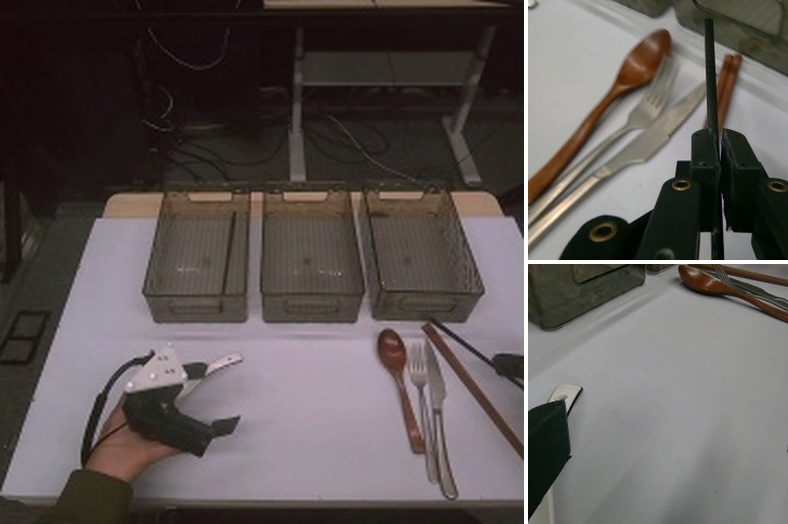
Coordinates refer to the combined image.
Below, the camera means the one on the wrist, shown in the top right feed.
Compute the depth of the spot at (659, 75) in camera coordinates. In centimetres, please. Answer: It's about 20.3 cm away.
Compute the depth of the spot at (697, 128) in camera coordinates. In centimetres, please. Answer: It's about 17.8 cm away.
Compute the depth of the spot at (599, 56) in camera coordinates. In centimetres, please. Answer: It's about 25.4 cm away.
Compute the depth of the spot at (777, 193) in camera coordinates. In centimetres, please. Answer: It's about 6.1 cm away.
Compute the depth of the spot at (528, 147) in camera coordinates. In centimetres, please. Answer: It's about 21.9 cm away.
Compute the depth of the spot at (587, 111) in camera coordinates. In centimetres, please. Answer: It's about 22.1 cm away.
